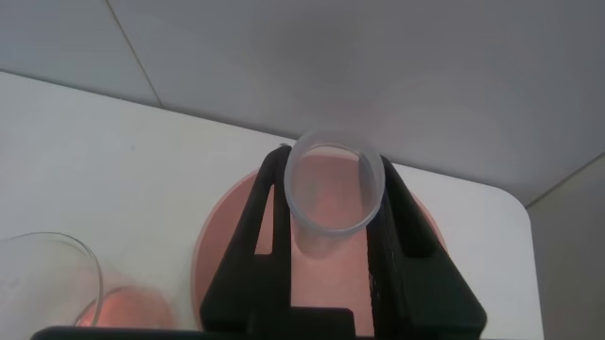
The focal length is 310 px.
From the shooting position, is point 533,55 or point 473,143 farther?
point 473,143

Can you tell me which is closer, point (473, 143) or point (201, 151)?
point (473, 143)

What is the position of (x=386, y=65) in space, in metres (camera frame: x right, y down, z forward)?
(0.062, -0.078, 0.221)

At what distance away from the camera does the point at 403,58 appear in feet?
0.70

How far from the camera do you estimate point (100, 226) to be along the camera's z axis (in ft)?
0.87

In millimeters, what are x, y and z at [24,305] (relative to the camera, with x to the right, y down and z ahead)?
(-210, 100, 231)

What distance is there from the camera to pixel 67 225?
26.6 cm

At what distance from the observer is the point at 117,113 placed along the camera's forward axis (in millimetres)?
336

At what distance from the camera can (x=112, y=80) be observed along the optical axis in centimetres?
32.9

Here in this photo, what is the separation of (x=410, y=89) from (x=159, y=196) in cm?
23.5

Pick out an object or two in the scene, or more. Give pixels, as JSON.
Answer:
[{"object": "bowl", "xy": [220, 249]}, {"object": "tube", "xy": [332, 225]}]

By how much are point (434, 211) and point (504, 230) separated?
6.1cm

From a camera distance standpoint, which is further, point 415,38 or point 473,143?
point 473,143

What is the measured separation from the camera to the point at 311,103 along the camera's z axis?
0.896 feet

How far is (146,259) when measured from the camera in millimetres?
250

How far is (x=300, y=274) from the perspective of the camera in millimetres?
225

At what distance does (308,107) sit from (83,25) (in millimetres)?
217

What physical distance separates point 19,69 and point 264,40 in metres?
0.33
